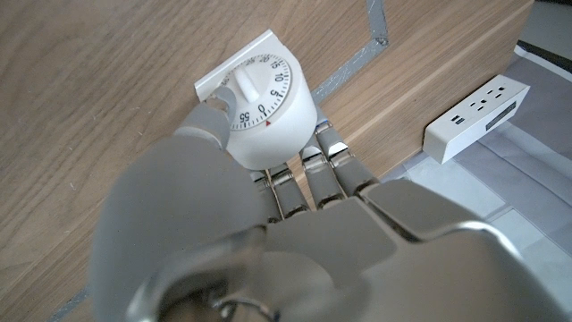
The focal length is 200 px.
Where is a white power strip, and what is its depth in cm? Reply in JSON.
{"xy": [476, 116], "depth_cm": 32.0}
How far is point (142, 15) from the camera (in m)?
0.134
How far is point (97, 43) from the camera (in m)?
0.134
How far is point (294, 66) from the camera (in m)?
0.132
